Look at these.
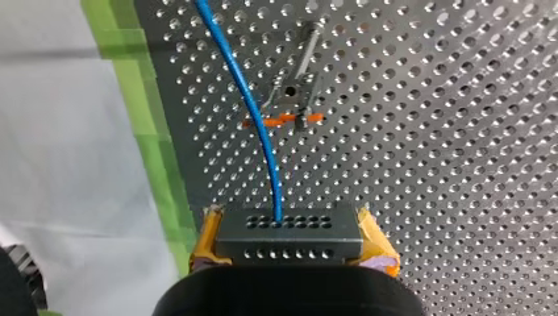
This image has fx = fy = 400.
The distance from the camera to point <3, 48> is 394 millimetres.
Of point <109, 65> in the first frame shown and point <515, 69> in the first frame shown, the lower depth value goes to point <515, 69> in the first frame shown.
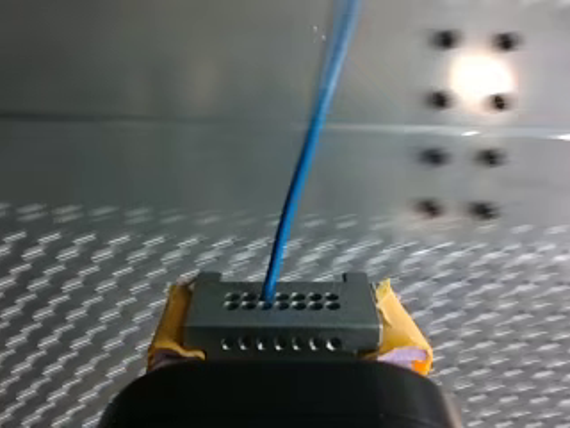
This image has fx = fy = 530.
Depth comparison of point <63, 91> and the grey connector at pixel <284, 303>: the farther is point <63, 91>.
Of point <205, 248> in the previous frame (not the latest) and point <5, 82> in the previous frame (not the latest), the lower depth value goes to point <205, 248> in the previous frame (not the latest).
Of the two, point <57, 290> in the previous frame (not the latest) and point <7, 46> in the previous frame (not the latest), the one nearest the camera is point <7, 46> in the previous frame (not the latest).
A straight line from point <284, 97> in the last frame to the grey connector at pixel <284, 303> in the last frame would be 189 millimetres long.
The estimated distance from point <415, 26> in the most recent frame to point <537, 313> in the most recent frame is 184 millimetres.
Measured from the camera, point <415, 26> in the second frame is 276 millimetres away.
